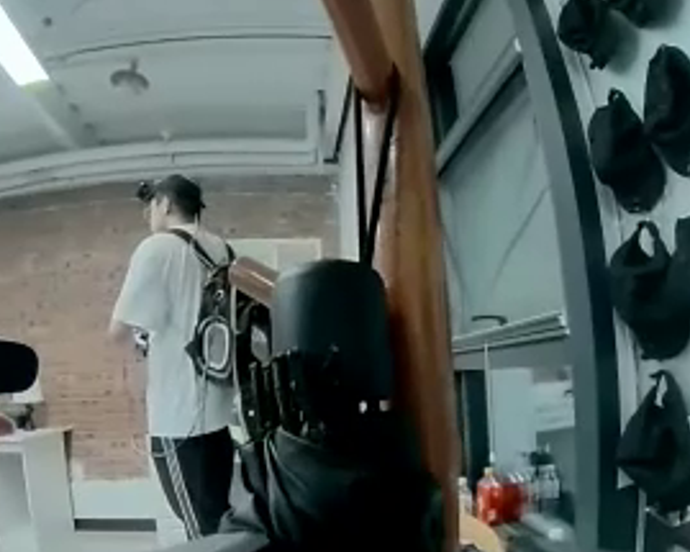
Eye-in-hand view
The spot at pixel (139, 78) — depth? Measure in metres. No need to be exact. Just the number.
1.79
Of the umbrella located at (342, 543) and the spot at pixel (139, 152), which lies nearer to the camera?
umbrella located at (342, 543)
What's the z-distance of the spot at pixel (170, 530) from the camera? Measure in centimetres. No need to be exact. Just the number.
172
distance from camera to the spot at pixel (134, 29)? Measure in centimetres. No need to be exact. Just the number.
187
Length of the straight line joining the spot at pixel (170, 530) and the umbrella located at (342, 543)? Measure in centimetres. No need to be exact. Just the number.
228
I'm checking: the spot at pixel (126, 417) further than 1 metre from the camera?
Yes.
